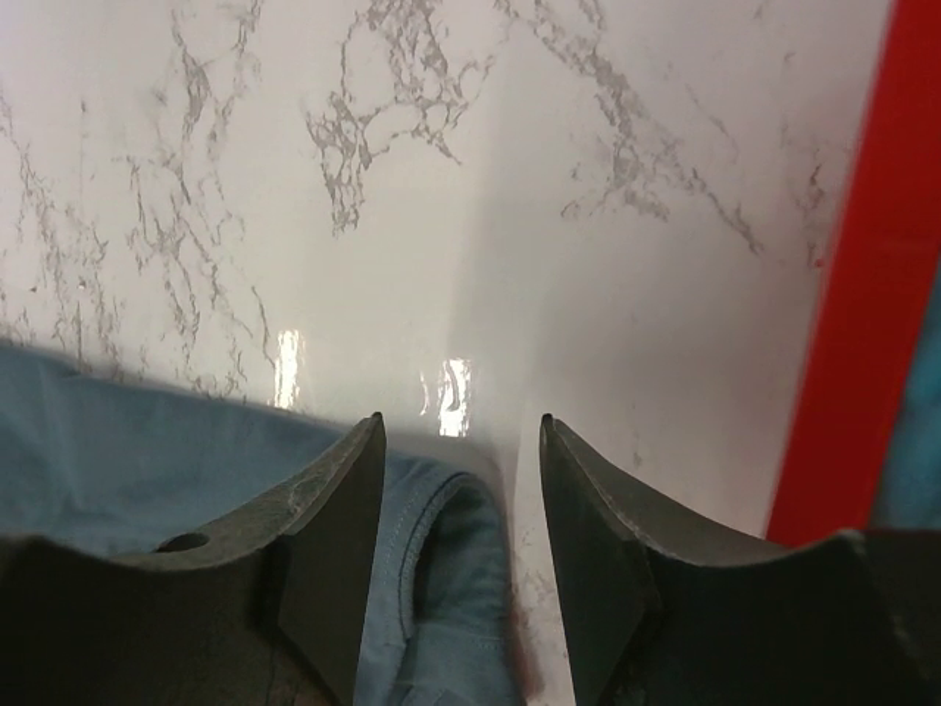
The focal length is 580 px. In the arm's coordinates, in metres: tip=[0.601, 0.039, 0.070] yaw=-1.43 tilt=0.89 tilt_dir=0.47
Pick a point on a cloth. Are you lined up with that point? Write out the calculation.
Cloth: pixel (112, 469)
Where the gripper would land if lowered vertically: (517, 409)
Gap right in the image ≈ -0.198 m
Gap up in the image ≈ -0.039 m
Image right, in the arm's axes = (cos(yaw), sin(yaw)) = (cos(-1.43), sin(-1.43)) = (0.140, -0.990)
Image up, in the arm's axes = (-sin(yaw), cos(yaw)) = (0.990, 0.140)
Move = gap right × image right + gap up × image up = -0.198 × (0.140, -0.990) + (-0.039) × (0.990, 0.140) = (-0.066, 0.191) m
Goal = tip + move = (0.601, 0.039) + (-0.066, 0.191) = (0.535, 0.230) m
Distance to move = √((-0.066)² + 0.191²) = 0.202 m
Lined up (within 0.02 m)? 0.202 ≥ 0.02, so no
